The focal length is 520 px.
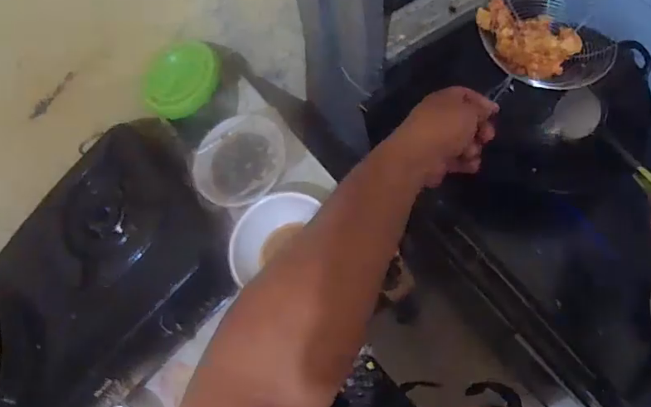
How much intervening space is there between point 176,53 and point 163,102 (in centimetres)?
8.4

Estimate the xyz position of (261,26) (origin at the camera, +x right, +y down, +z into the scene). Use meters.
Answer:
(-0.133, -0.338, 0.947)

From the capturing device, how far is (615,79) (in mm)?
667

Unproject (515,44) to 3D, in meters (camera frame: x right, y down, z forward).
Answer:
(0.212, -0.190, 0.550)

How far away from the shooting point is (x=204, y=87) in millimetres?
807

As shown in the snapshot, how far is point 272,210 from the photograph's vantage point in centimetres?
74.7

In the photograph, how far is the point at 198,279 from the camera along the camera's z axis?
2.427 feet

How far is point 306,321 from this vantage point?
1.035ft

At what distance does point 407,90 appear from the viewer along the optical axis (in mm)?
781

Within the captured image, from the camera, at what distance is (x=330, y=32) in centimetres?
77.9

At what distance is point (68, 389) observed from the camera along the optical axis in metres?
0.714

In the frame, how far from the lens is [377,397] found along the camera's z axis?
1.352 metres

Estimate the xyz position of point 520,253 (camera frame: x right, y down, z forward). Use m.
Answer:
(0.310, 0.078, 0.779)
